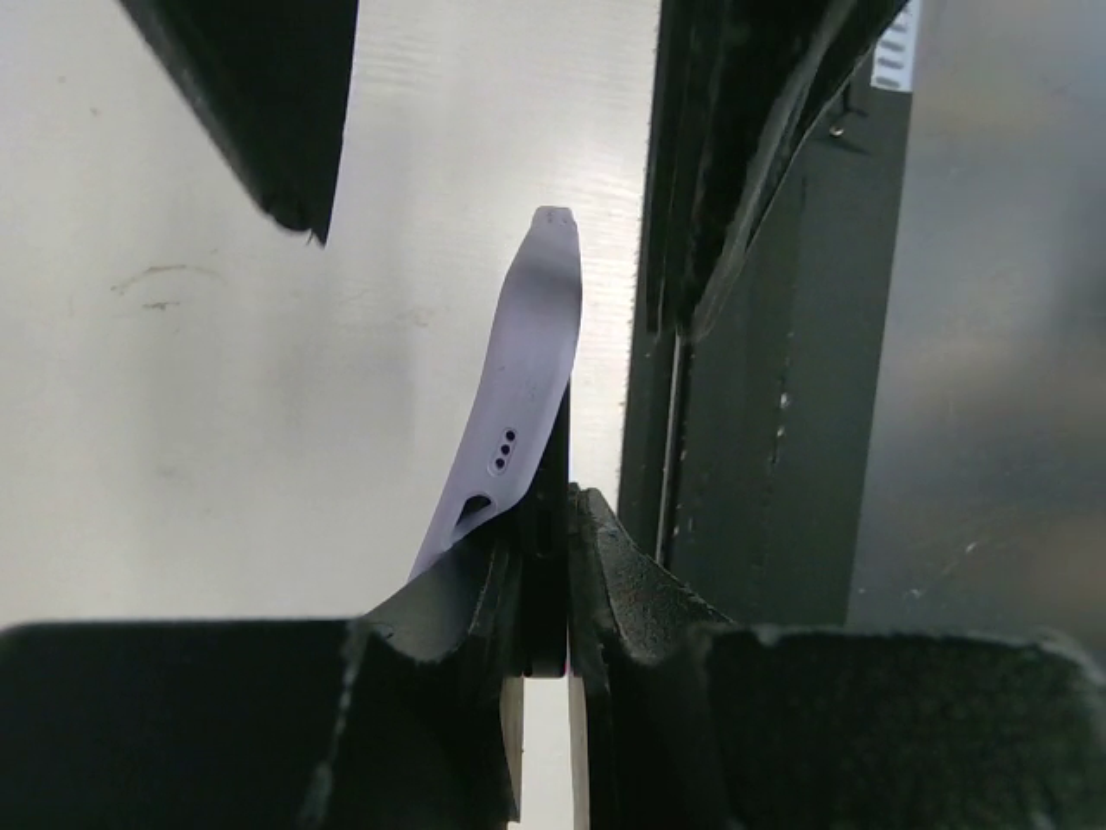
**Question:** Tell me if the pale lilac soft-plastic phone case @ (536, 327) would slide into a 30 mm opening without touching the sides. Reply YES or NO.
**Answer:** YES.

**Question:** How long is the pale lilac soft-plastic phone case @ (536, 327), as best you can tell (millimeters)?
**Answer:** 54 mm.

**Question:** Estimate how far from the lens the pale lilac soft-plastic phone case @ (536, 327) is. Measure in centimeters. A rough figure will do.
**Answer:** 10 cm.

